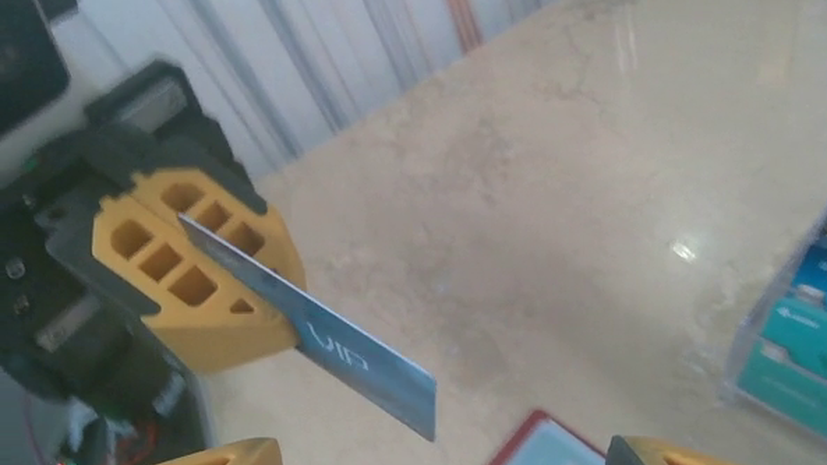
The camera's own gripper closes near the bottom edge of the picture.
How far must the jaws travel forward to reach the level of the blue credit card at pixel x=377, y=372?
5.0 centimetres
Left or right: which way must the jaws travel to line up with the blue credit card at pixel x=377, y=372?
Left
